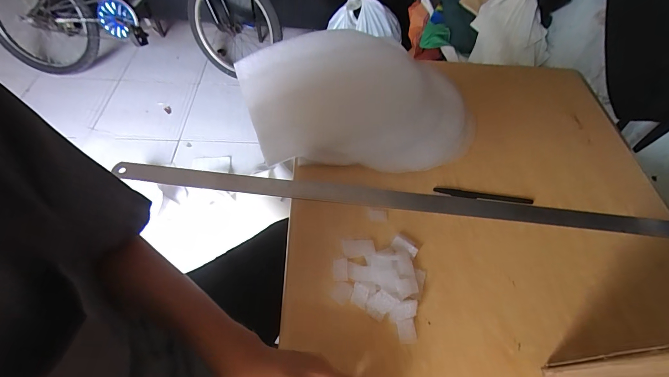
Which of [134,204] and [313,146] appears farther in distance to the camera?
[313,146]

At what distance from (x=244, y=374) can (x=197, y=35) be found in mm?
1715

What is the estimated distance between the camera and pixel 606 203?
0.472 metres

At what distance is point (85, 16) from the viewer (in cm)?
139.4

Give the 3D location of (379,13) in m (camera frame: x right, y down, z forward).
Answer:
(0.204, -0.794, 1.424)

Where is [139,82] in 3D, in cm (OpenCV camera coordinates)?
(-100.8, -54.6, 161.8)

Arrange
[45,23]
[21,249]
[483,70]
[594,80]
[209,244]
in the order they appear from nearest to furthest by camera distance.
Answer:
[21,249]
[483,70]
[594,80]
[209,244]
[45,23]

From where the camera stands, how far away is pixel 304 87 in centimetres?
52.9

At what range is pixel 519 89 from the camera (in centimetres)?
59.6

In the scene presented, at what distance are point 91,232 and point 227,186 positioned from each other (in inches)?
7.33

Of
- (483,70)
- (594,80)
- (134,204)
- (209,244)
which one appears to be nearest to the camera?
(134,204)

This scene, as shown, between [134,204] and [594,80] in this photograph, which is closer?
[134,204]

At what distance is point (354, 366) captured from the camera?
0.334 metres

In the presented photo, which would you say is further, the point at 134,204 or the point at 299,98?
the point at 299,98

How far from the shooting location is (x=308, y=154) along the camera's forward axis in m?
0.468

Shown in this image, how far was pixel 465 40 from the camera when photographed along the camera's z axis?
1.162 metres

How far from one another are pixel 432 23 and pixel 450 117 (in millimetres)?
927

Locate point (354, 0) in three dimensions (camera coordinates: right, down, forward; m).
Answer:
(0.090, -0.836, 1.394)

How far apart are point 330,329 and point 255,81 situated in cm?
42.3

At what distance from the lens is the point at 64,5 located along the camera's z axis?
1.372m

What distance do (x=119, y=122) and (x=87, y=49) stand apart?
350 mm

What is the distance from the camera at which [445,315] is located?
371 mm

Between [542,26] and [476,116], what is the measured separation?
802 mm
